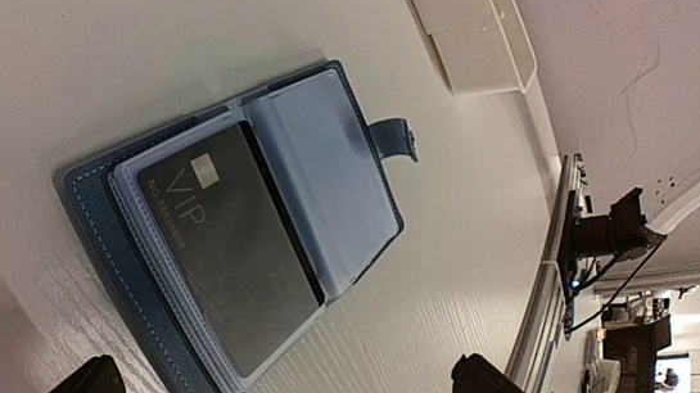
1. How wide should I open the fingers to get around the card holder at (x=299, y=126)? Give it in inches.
Close to 3.9 in.
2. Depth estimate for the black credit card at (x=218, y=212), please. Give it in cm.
The depth is 15.4 cm.
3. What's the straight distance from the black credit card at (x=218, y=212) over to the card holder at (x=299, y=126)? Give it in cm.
That's roughly 6.2 cm.
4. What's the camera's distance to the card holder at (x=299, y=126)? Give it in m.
Its depth is about 0.196 m.
